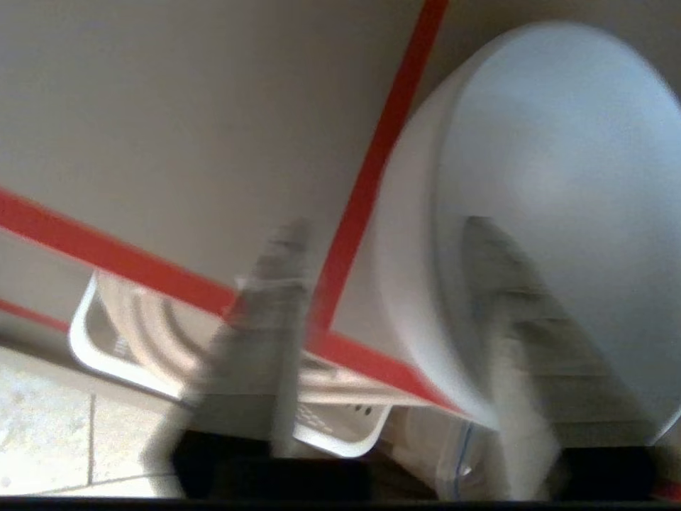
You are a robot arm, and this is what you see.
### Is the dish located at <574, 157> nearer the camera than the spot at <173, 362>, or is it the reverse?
The dish located at <574, 157>

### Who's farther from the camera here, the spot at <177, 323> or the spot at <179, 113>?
The spot at <177, 323>

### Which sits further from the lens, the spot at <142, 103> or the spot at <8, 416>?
The spot at <8, 416>

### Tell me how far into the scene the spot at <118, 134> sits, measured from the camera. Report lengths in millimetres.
124 mm

